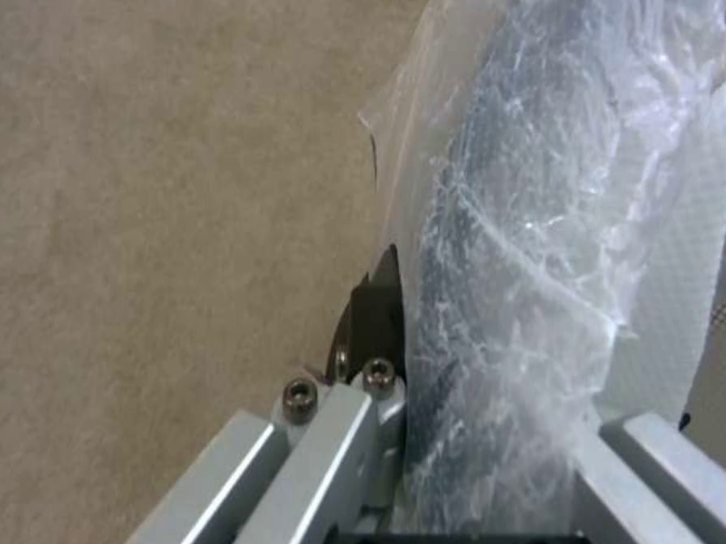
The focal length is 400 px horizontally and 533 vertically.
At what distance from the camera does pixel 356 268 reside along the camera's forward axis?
0.477m

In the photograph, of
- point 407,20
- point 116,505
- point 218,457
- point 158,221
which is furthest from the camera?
point 407,20

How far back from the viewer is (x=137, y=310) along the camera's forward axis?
0.419m

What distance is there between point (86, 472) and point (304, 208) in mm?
299

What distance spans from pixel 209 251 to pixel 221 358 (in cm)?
9.9

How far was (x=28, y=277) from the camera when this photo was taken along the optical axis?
41.6 centimetres

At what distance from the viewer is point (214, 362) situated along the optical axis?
41.2cm

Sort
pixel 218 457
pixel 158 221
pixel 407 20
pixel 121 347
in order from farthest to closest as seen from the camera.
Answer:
pixel 407 20 → pixel 158 221 → pixel 121 347 → pixel 218 457

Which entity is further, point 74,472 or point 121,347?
point 121,347

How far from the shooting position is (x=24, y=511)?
34.3 cm

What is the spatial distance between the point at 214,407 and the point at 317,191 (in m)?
0.229

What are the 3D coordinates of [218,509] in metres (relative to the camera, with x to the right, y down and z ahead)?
(-0.025, 0.031, 0.069)

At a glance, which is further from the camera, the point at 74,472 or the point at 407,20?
the point at 407,20

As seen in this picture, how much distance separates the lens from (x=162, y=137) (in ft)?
1.649

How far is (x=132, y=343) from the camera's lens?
407 millimetres

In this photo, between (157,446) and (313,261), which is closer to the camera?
(157,446)

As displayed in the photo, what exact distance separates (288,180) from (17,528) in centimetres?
36.4

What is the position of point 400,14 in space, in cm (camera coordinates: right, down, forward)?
(6.4, -32.1, 65.7)

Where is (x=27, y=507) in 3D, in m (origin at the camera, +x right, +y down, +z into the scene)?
(-0.293, 0.154, 0.345)

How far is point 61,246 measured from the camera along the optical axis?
0.433 m

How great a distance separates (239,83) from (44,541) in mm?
439

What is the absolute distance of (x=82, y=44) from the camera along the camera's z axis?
0.538m

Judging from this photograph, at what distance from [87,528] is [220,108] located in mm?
385
